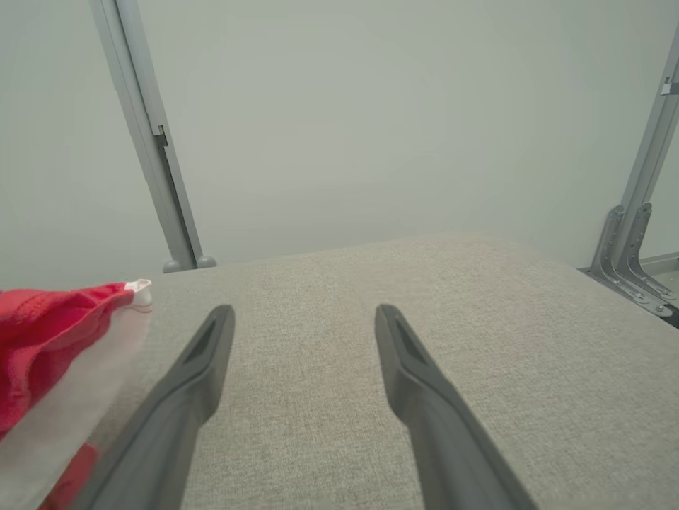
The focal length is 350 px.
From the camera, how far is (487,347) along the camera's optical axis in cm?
26.1

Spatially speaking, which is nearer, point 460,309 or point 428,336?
point 428,336

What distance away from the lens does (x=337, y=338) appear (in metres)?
0.268

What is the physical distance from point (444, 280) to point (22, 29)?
0.724m

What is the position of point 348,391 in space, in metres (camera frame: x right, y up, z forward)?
(0.005, -0.088, 0.221)

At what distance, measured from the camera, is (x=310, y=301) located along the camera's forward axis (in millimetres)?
319

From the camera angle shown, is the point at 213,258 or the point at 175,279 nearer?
the point at 175,279

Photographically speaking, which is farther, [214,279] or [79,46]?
[79,46]

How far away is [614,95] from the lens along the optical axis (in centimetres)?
75.6

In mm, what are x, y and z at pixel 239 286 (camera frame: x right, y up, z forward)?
(-104, -32, 351)

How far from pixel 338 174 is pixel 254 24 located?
0.288 metres

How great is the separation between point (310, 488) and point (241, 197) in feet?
1.975

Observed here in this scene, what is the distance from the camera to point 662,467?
175 millimetres

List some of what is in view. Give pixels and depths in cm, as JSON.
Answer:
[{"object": "grey cushion", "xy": [482, 340], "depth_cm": 26.8}]

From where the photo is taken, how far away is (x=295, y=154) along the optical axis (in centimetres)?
67.9

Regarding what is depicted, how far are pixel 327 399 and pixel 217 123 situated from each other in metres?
0.569

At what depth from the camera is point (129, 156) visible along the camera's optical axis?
613 millimetres

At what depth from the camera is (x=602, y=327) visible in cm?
27.9
